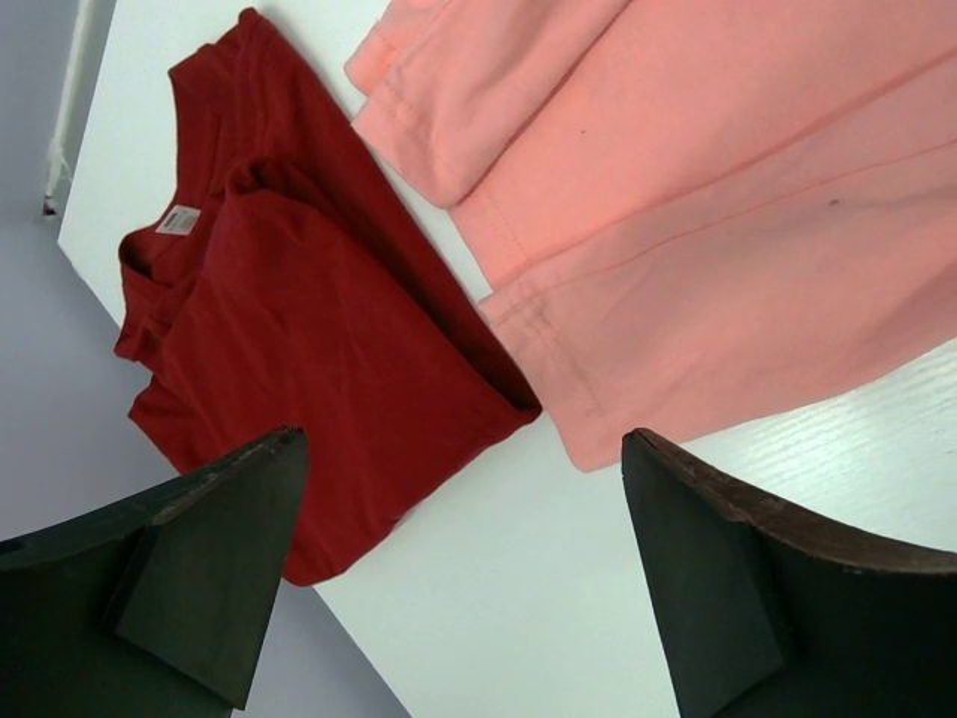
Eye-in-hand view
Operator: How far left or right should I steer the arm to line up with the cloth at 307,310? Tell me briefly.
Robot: For the cloth at 307,310: 0.088 m to the left.
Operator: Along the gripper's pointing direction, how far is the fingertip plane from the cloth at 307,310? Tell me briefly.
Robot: That'd be 0.141 m.
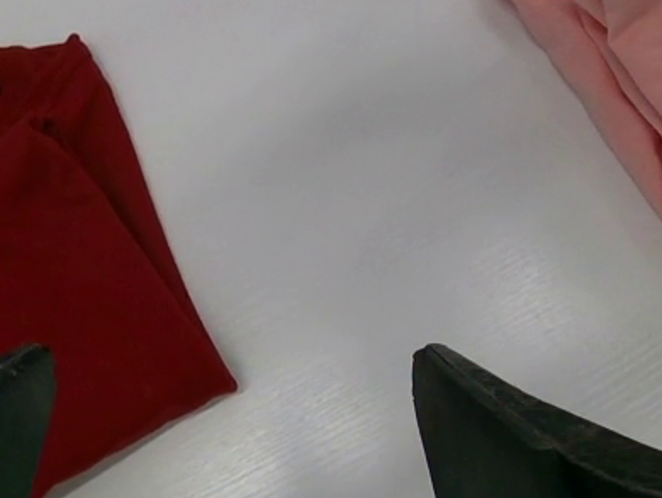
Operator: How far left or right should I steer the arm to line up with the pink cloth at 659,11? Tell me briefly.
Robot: For the pink cloth: 0.202 m to the right.
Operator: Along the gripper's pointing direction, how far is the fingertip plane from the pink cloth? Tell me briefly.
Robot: That'd be 0.219 m.
